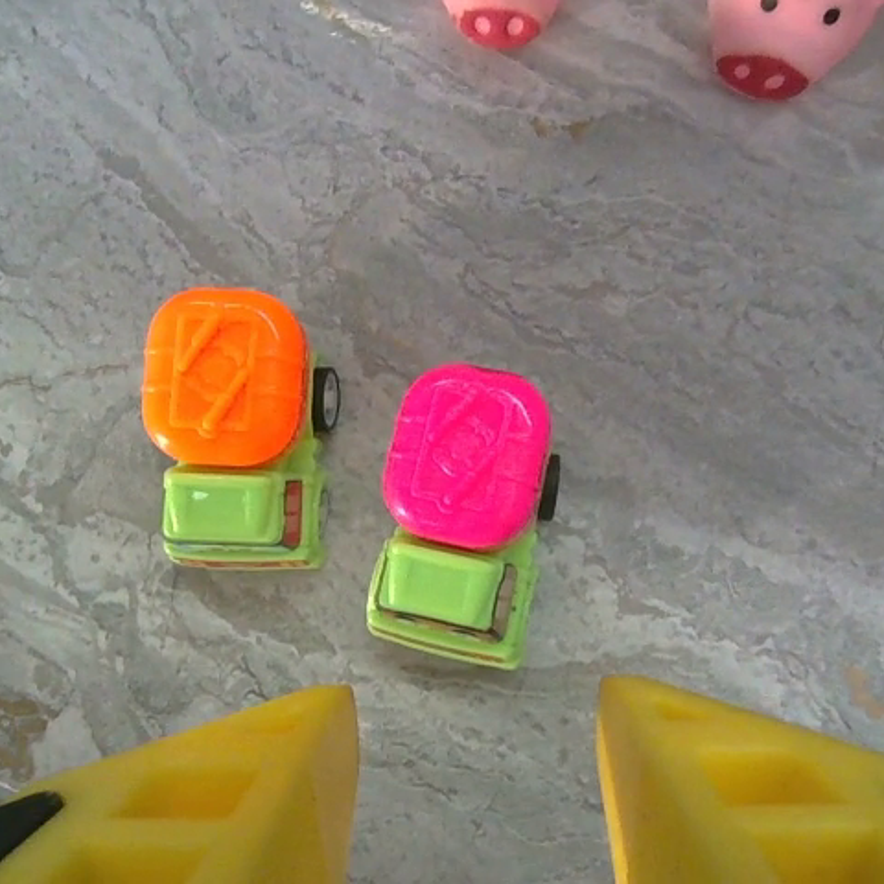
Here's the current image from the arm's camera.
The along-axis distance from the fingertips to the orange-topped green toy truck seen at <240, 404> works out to 0.036 m.
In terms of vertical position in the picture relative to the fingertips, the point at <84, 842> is further down.
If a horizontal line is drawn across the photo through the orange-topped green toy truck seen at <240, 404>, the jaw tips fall below it.
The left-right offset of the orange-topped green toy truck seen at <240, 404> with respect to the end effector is 0.037 m left.
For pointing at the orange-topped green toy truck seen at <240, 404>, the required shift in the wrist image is up.
